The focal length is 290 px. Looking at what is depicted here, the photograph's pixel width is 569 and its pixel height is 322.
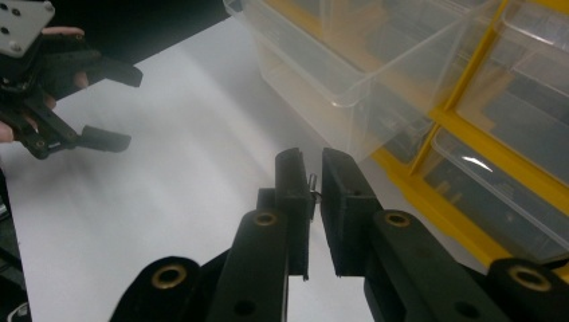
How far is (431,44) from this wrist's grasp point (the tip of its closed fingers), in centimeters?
8.5

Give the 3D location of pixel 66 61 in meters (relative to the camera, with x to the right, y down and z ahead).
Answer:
(-0.207, -0.095, 0.275)

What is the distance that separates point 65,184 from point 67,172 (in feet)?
0.056

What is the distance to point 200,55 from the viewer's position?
1.473 feet

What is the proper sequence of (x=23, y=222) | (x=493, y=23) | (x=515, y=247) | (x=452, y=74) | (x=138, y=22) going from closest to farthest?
(x=493, y=23) → (x=452, y=74) → (x=515, y=247) → (x=23, y=222) → (x=138, y=22)

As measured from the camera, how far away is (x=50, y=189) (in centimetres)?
34.6

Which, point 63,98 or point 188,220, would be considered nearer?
point 188,220

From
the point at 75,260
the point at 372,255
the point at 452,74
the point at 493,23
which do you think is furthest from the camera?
the point at 75,260

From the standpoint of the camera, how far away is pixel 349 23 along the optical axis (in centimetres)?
23.8

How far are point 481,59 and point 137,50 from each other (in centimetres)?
50.3

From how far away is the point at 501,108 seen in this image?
0.174 m

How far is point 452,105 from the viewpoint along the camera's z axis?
19.8 centimetres

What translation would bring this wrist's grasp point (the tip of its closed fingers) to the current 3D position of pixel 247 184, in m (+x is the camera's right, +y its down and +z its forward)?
(-0.049, 0.020, 0.215)

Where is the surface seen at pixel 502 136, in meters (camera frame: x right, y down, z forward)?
(0.137, -0.015, 0.182)

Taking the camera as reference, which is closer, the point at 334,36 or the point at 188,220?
the point at 334,36

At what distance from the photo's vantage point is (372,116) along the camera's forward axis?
0.507 feet

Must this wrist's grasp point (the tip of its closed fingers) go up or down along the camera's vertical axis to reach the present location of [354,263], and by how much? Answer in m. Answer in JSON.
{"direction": "down", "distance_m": 0.022}

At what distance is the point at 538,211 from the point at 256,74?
1.131 feet

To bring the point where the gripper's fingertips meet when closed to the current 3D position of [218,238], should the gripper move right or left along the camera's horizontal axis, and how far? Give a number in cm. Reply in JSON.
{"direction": "left", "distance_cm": 7.6}

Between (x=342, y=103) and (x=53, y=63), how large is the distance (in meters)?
0.282

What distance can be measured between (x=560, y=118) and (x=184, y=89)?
0.396m

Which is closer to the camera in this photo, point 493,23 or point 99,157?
point 493,23

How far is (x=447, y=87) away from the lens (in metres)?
0.185

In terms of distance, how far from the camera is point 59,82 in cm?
27.8

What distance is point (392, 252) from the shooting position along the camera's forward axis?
2.40 inches

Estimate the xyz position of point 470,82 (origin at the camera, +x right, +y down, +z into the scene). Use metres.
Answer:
(0.116, -0.048, 0.180)

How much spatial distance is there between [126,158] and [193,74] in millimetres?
155
